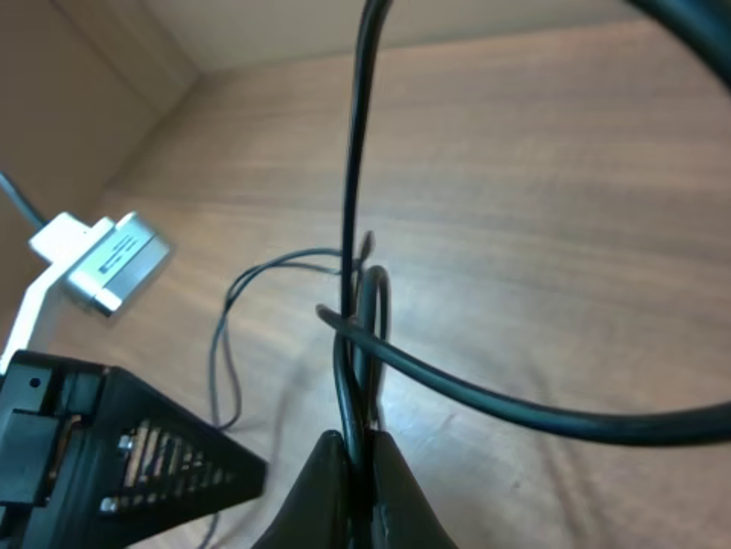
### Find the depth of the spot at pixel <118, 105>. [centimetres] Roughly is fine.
approximately 80 centimetres

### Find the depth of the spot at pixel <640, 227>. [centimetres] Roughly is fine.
approximately 32 centimetres

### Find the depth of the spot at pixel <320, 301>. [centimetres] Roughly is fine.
approximately 42 centimetres

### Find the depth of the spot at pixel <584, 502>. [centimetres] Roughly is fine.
approximately 25 centimetres

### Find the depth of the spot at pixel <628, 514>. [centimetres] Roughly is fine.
approximately 24 centimetres

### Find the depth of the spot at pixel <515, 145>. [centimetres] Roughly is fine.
approximately 41 centimetres

